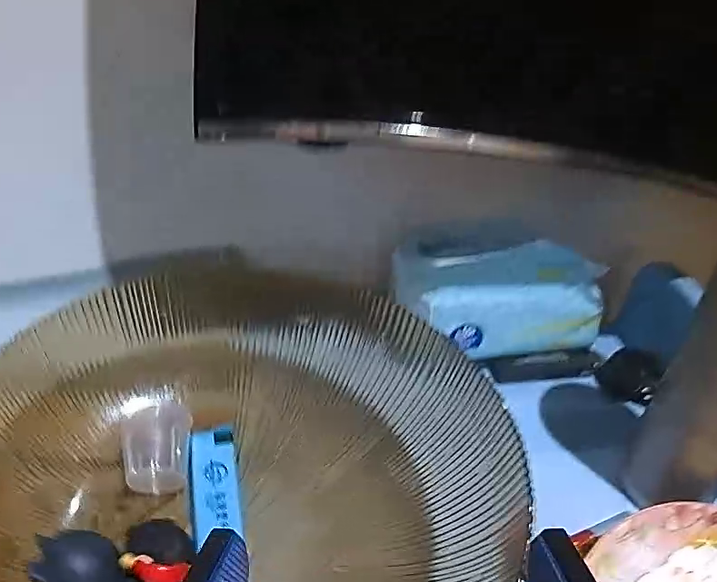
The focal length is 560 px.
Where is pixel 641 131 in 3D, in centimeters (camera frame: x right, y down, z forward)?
(15.5, -9.6, 27.8)

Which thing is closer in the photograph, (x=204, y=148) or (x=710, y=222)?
(x=204, y=148)

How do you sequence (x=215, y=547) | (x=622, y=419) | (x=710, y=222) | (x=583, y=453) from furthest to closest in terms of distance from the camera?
(x=710, y=222), (x=622, y=419), (x=583, y=453), (x=215, y=547)

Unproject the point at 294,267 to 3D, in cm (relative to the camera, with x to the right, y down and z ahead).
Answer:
(-4.8, -1.8, 42.3)

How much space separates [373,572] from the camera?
0.788 ft

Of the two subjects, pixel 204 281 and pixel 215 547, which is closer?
pixel 215 547

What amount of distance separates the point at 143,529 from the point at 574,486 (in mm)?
238

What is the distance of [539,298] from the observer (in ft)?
1.183

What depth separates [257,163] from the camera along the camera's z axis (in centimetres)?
37.6

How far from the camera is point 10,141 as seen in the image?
33.3 cm

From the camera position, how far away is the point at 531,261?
1.165ft

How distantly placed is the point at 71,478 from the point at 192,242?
0.646 ft

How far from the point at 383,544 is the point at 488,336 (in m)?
0.158

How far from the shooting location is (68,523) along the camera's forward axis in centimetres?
24.0

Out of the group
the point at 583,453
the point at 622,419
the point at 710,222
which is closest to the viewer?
the point at 583,453

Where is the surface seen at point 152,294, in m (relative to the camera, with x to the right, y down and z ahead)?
(-0.116, -0.001, 0.303)

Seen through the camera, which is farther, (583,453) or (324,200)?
(324,200)

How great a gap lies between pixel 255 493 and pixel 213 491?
0.086 ft

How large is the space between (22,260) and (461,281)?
32.8cm

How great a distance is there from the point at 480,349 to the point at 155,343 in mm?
203

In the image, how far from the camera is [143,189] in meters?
0.373

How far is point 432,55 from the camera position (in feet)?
0.820

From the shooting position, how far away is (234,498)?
253 mm
